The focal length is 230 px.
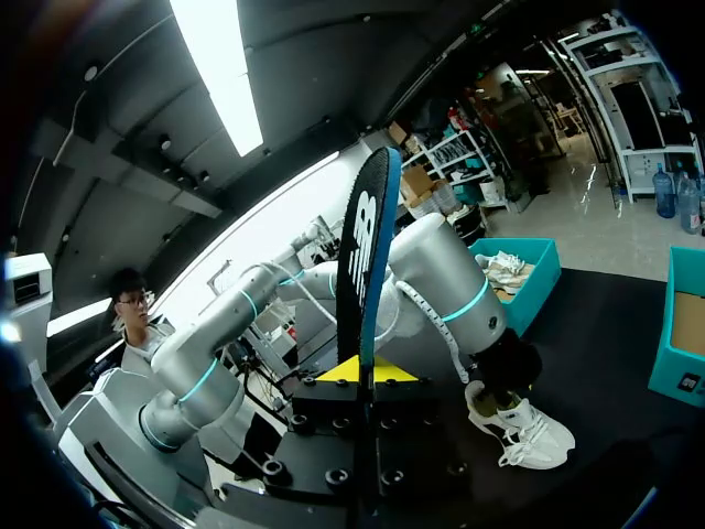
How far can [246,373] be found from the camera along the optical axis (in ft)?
5.659

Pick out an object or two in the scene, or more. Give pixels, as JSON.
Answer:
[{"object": "insole", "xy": [364, 244]}]

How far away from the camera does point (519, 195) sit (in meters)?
2.716

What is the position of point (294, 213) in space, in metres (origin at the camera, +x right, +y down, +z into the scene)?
(-1.494, -1.185, 4.457)

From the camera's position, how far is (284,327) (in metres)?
3.071

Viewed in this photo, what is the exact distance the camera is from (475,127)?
2.564 meters

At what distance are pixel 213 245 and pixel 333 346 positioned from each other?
411.0 centimetres

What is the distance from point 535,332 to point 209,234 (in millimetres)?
5169

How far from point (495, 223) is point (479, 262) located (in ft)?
9.051

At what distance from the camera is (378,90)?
11.212ft

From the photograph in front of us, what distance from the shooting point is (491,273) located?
0.731 metres

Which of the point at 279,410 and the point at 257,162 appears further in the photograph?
the point at 257,162

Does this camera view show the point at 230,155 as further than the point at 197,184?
Yes

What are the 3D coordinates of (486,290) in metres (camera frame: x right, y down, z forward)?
(0.150, 0.024, 0.267)

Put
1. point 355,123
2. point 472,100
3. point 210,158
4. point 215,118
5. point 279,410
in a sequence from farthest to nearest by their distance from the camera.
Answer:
point 355,123, point 210,158, point 472,100, point 215,118, point 279,410

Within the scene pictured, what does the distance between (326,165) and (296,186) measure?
0.792 m

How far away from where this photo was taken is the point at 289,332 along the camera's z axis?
3021mm

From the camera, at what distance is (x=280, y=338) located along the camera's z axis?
2683 millimetres
